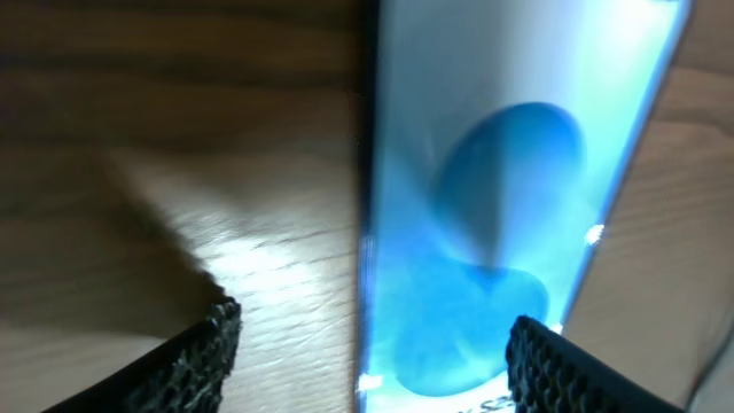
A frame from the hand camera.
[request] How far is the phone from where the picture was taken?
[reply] approx. 8.1 cm
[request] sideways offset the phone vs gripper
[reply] 3.2 cm right
